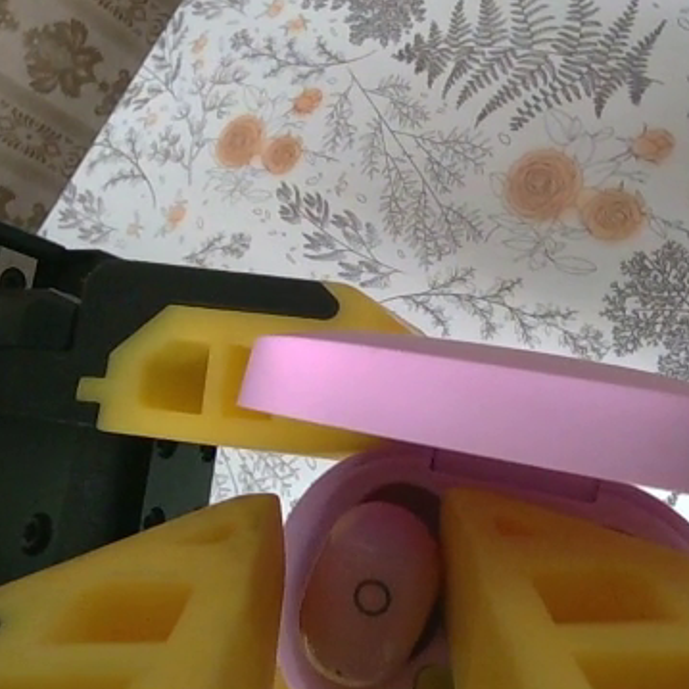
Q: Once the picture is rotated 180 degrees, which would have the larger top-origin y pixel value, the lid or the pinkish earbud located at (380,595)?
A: The lid
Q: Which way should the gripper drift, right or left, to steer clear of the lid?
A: Left
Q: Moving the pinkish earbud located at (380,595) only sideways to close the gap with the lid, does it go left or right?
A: Right
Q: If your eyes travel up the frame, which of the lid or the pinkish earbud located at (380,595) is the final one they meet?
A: The lid
